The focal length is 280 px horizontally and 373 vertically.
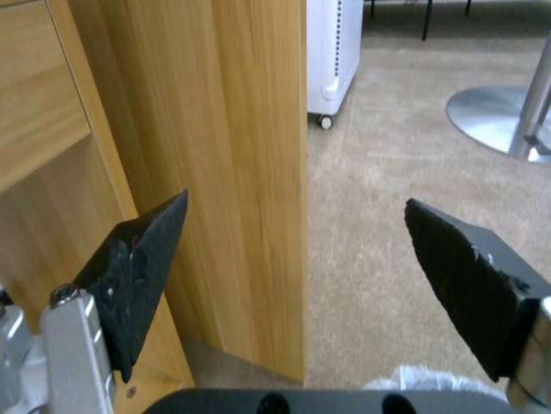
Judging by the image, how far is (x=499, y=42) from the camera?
161.8cm

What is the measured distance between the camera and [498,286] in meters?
0.076

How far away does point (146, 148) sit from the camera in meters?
0.422

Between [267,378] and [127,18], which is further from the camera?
[267,378]

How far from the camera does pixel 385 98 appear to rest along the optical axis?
1268 millimetres

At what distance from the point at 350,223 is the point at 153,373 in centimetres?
54.9

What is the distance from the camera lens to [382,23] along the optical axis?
7.312ft

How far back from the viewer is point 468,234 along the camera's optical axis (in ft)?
0.294

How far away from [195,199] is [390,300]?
1.434 ft

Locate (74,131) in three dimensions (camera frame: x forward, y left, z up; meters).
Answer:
(0.218, 0.158, 0.047)

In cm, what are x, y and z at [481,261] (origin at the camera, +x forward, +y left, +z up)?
(8.1, -6.2, -1.1)

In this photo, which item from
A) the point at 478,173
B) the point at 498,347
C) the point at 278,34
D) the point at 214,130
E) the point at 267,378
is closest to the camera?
the point at 498,347

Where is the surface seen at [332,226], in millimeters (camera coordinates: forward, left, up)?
(771, -164, -32)

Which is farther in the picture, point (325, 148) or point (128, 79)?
point (325, 148)

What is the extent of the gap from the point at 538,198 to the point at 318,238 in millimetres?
594

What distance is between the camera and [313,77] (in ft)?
3.419

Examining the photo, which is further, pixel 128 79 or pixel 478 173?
pixel 478 173

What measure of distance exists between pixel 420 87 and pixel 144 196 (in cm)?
131.5

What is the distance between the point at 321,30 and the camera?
952mm

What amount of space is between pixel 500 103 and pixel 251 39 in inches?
48.93

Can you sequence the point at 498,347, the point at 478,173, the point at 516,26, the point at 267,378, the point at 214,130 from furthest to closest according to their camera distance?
the point at 516,26 → the point at 478,173 → the point at 267,378 → the point at 214,130 → the point at 498,347

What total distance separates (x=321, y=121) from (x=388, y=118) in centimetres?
28.0

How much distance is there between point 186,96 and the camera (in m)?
0.360
